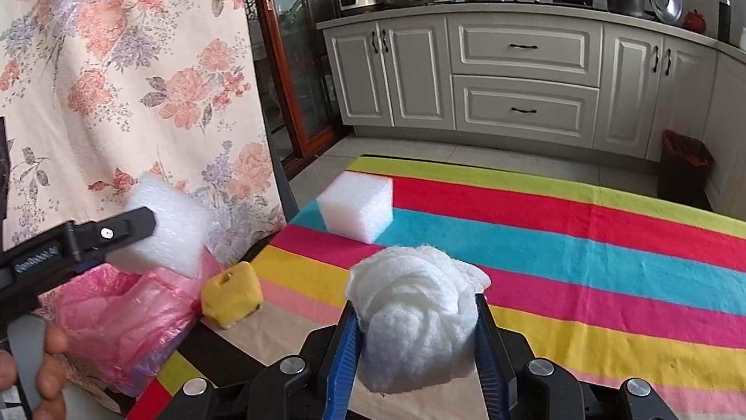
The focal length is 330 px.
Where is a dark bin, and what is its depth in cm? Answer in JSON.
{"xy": [685, 158], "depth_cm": 102.5}
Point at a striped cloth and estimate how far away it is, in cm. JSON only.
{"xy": [617, 286], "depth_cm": 26.8}
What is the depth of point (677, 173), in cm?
108.9
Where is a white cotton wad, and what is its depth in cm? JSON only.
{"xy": [414, 299], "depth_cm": 10.2}
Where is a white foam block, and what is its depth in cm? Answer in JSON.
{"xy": [355, 206], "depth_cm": 33.9}
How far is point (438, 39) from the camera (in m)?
1.46
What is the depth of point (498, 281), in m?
0.30
